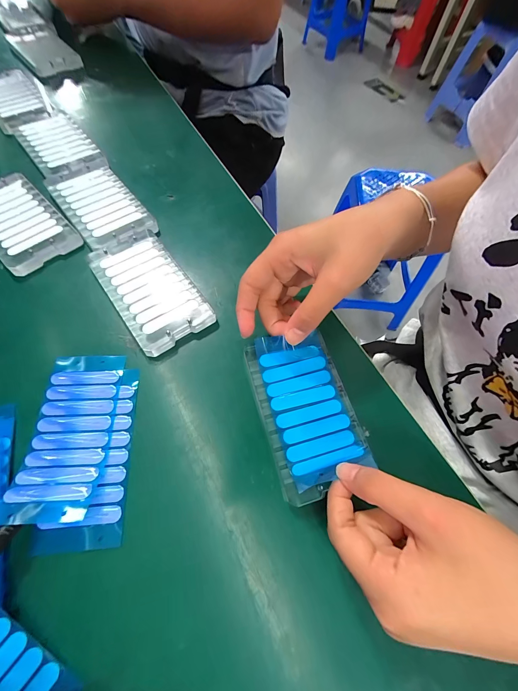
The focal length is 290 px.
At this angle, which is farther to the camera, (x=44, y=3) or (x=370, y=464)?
(x=44, y=3)

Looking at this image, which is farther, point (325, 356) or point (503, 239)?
point (325, 356)

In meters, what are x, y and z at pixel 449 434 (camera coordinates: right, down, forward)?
(0.185, 0.087, 0.281)

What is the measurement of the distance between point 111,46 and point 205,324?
0.566m

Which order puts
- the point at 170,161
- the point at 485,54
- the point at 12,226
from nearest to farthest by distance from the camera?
the point at 12,226 < the point at 170,161 < the point at 485,54

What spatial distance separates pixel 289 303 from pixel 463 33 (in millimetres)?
2283

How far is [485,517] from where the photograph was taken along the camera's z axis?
142mm

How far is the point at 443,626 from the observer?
0.406ft

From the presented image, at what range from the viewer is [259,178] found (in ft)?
2.334

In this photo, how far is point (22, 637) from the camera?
0.158 meters

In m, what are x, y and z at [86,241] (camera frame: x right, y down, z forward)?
(-0.170, -0.102, 0.283)

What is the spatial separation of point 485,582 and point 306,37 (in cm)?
274.3

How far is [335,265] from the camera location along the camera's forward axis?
195 millimetres

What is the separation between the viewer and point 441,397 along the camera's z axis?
0.282 m

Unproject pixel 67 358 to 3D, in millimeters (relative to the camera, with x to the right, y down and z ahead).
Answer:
(-158, 11, 237)

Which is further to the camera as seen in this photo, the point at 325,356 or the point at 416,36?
the point at 416,36

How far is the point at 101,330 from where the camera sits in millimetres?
251

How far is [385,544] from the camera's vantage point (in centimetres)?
15.9

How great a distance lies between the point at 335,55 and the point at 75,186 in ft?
7.812

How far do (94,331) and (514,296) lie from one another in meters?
0.310

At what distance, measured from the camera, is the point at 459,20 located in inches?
59.51

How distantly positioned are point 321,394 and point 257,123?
630 mm

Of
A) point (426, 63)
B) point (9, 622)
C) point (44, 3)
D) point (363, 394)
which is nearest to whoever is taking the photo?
point (9, 622)
